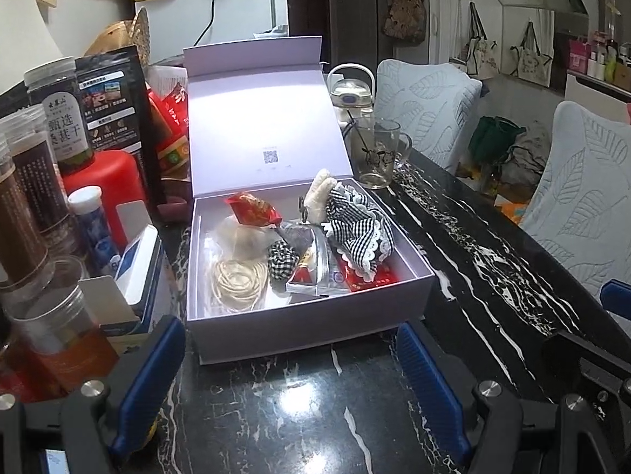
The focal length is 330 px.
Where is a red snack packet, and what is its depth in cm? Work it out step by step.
Pixel: (251, 211)
Edges: (226, 199), (276, 224)
Apparent size = √((276 - 226)² + (224 - 199)²) = 56 px
True size ≈ 6.6 cm
Depth = focal length × true size / apparent size = 330 × 6.6 / 56 = 38.9 cm
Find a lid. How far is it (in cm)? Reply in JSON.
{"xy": [257, 94], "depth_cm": 47.9}
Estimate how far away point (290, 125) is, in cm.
46.6
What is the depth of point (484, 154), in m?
1.867
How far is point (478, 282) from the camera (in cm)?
34.2
